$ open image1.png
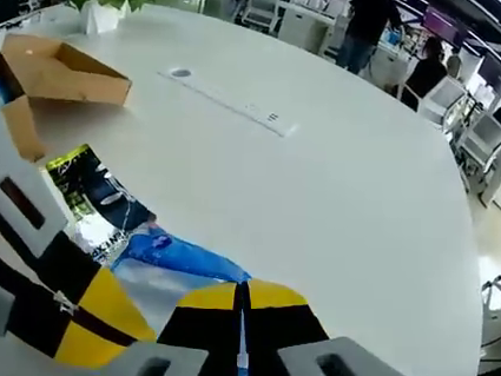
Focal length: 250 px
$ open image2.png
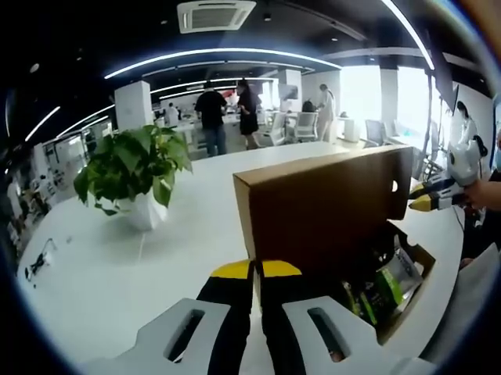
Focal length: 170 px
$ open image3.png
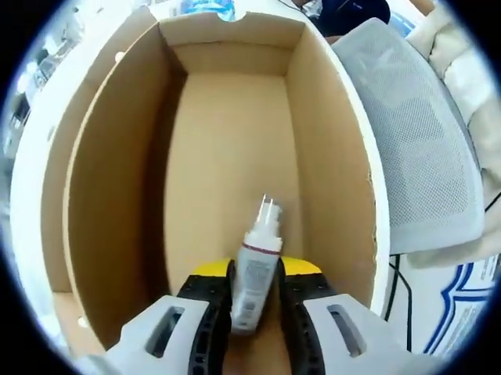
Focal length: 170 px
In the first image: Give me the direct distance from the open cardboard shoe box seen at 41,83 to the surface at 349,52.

Roughly 270.0 cm.

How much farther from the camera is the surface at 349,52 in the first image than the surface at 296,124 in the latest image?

201.7 cm.

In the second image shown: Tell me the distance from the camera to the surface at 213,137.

Roughly 262.2 cm.

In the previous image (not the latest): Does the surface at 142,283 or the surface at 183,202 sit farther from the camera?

The surface at 183,202.

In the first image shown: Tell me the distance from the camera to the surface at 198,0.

Roughly 400.3 cm.

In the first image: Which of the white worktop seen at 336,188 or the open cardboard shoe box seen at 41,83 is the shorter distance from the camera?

The open cardboard shoe box.

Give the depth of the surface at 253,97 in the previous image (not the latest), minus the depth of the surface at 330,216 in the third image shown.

239.9 cm.

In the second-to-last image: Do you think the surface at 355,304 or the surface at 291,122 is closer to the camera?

The surface at 355,304.

